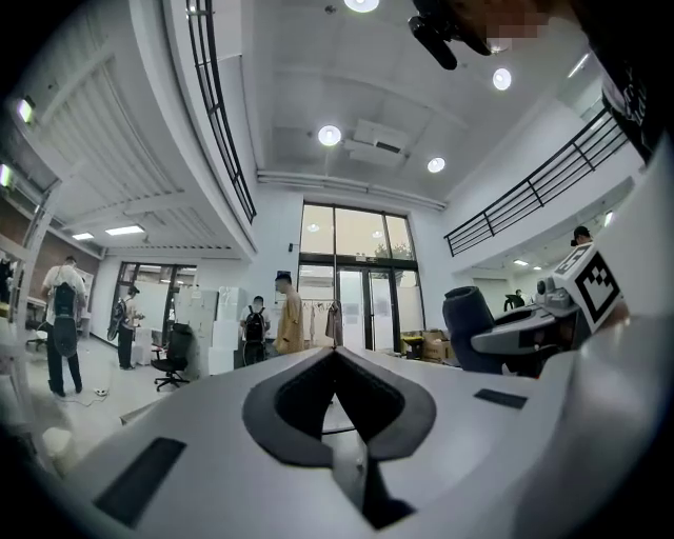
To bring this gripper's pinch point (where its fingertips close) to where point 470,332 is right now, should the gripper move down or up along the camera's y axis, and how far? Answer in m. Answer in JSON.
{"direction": "down", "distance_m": 0.023}

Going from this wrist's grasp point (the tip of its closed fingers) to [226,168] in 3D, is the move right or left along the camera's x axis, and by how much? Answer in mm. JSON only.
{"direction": "left", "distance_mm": 1714}

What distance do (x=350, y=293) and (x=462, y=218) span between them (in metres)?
4.373

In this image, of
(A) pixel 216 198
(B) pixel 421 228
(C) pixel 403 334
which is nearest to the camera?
(A) pixel 216 198

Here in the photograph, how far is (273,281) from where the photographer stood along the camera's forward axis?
3.298 meters

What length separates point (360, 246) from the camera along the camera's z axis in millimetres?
4292

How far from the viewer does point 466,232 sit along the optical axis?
13.303 ft

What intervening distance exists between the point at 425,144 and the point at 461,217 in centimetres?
252.2

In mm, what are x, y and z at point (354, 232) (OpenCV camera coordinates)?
(632, -1079, 4409)

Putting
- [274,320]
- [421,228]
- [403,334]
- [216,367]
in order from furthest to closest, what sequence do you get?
[421,228] → [403,334] → [274,320] → [216,367]

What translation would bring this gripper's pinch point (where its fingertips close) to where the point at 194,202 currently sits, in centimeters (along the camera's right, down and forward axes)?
(-167.5, -87.4, 137.8)

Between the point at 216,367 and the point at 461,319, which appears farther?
the point at 216,367

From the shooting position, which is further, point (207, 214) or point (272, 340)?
point (272, 340)

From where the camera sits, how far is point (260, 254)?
11.231ft

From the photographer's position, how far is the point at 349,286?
3884mm

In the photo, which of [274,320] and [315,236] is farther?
[315,236]

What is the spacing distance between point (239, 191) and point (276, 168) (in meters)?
2.128

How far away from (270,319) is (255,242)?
162.9 cm

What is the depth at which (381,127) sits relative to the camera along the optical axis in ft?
9.554

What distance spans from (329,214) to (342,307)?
263.5 centimetres

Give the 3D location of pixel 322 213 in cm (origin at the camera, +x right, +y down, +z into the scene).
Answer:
(-26.4, -163.3, 440.0)

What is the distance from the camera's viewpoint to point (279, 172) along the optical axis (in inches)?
145.44

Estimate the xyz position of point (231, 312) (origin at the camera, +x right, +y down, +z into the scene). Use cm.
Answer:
(-187.0, 78.2, 262.6)

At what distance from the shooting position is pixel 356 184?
4.140 meters

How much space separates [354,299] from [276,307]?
181.9cm

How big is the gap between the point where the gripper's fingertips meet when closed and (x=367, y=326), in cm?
388.0

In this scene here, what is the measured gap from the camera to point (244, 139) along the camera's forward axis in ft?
8.389
